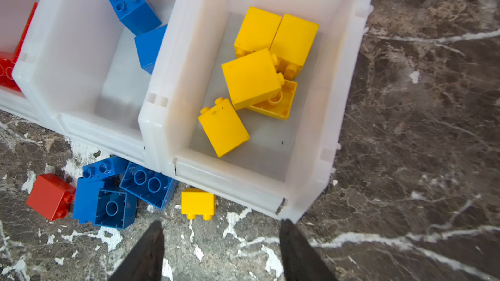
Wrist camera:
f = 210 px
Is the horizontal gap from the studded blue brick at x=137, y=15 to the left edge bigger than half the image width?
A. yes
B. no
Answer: B
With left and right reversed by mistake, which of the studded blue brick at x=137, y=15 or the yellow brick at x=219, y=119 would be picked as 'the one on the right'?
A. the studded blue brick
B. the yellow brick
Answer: A
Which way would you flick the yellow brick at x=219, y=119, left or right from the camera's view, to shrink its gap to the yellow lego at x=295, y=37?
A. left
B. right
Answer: B
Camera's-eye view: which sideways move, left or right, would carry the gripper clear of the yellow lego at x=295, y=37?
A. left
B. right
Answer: A
